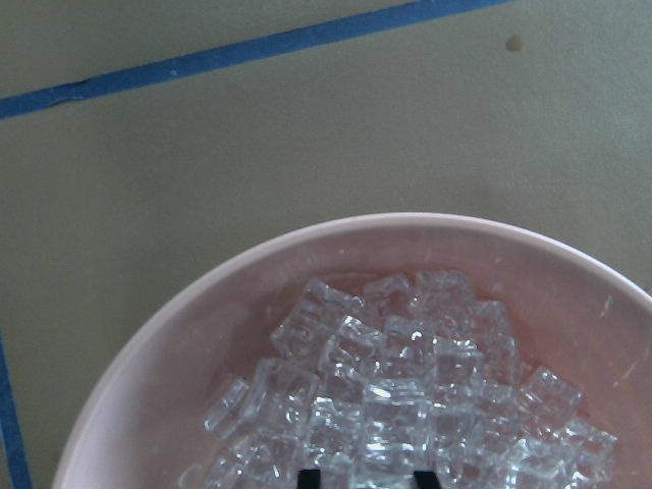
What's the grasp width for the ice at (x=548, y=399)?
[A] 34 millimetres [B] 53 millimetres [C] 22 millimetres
[C] 22 millimetres
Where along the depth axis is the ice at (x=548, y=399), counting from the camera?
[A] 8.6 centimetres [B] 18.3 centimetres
[B] 18.3 centimetres
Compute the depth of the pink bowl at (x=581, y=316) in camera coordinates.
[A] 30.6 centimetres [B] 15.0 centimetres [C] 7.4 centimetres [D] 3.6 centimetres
[B] 15.0 centimetres
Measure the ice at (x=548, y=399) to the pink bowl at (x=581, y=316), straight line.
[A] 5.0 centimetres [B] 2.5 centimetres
[A] 5.0 centimetres
